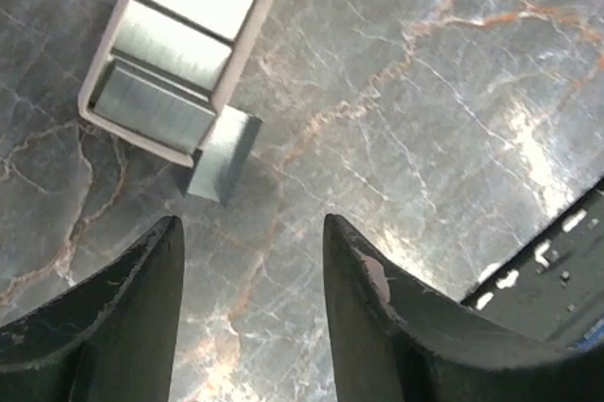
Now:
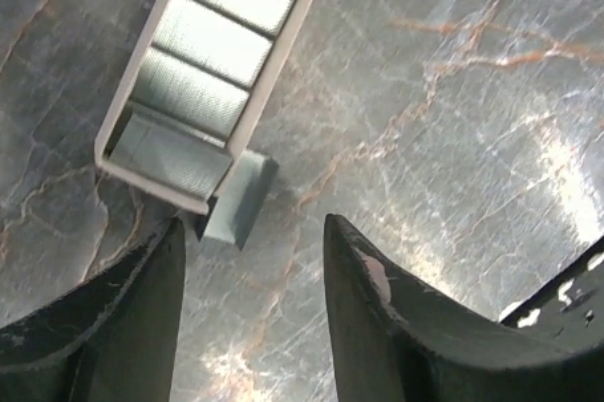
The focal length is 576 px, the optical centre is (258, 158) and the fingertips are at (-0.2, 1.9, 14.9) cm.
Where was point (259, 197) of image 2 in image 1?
[242, 156]
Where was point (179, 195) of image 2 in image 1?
[163, 148]
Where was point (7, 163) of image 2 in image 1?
out of view
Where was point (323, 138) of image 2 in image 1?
[304, 96]
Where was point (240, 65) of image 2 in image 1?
[223, 20]
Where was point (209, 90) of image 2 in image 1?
[191, 44]
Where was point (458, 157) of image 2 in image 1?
[437, 117]
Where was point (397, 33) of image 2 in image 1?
out of view
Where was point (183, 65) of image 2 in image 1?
[166, 18]
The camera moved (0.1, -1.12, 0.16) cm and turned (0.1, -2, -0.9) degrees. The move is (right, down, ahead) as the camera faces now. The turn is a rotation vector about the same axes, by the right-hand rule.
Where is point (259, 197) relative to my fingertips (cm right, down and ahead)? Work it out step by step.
Same point in image 1: (242, 156)
Lens distortion: small
Without the rotation = (242, 156) rotated by (-0.1, 2, 0.9) degrees = (262, 157)
Disparity in y = 157 - 197 = -40 px
Pixels from centre = 157 - 158 = -1 px
Depth = (focal length · move down - pixels from centre · move ahead) / disparity = (576 · (-1.12) - (-1) · 0.16) / (-40) = (-645.12 - (-0.16)) / (-40) = -644.96 / (-40) = 16.1 cm
Right of the camera = (x - centre x) · depth / focal length = (259 - 258) · 16.1 / 576 = 0.0 cm
Down from the camera = (y - centre y) · depth / focal length = (197 - 158) · 16.1 / 576 = 1.1 cm
Offset = (right, down, depth) - fingertips = (0.0, 1.1, 16.1) - (-0.2, 1.9, 14.9) = (0.2, -0.8, 1.2) cm
Would the fingertips close on that exact spot? maybe
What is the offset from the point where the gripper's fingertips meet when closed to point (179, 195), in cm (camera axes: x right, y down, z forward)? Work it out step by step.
Same point in image 1: (163, 148)
Lens distortion: small
Without the rotation = (163, 148) rotated by (-0.1, 2, 0.9) degrees = (184, 148)
Disparity in y = 148 - 195 = -47 px
Pixels from centre = 148 - 158 = -10 px
Depth = (focal length · move down - pixels from centre · move ahead) / disparity = (576 · (-1.12) - (-10) · 0.16) / (-47) = (-645.12 - (-1.6)) / (-47) = -643.52 / (-47) = 13.7 cm
Right of the camera = (x - centre x) · depth / focal length = (179 - 258) · 13.7 / 576 = -1.9 cm
Down from the camera = (y - centre y) · depth / focal length = (195 - 158) · 13.7 / 576 = 0.9 cm
Offset = (right, down, depth) - fingertips = (-1.9, 0.9, 13.7) - (-0.2, 1.9, 14.9) = (-1.7, -1.0, -1.2) cm
Would the fingertips close on that exact spot? maybe
